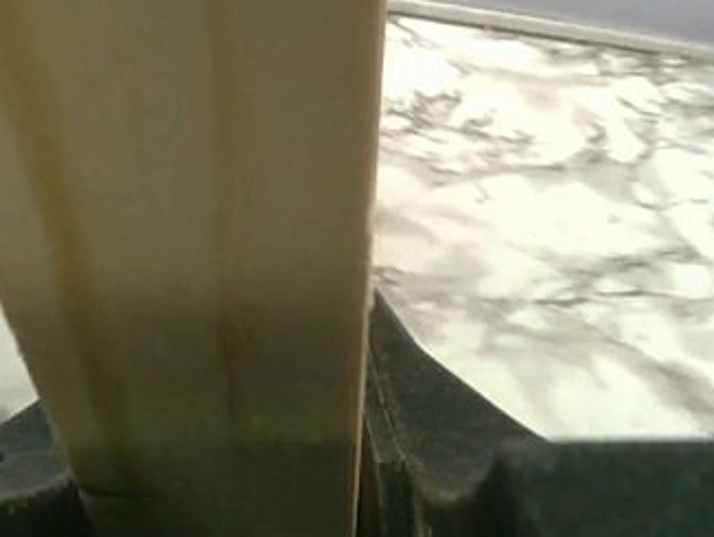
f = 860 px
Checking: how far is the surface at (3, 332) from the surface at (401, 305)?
20.2cm.
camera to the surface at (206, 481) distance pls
7.6cm.
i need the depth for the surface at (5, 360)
39.7cm.
